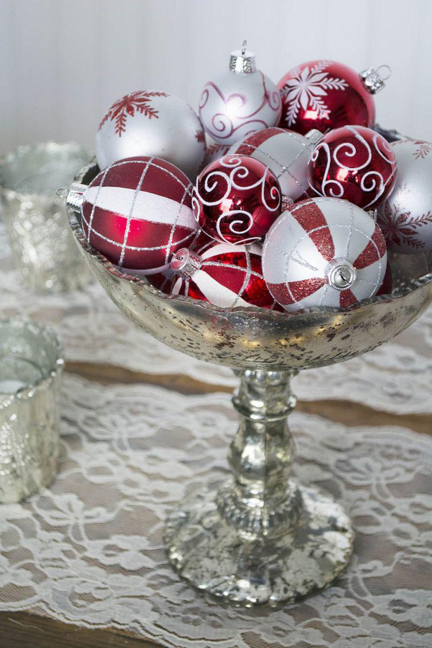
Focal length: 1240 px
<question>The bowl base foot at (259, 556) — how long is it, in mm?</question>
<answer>around 123mm</answer>
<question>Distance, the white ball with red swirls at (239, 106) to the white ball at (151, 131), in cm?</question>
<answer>I'd say 6cm.</answer>
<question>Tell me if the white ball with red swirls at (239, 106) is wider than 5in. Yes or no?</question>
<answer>no</answer>
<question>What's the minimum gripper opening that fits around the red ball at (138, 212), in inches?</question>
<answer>Best guess: 3in.</answer>
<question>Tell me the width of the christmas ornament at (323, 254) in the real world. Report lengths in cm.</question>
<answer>7cm or so.</answer>
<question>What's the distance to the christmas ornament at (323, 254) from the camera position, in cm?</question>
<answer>Around 68cm.</answer>
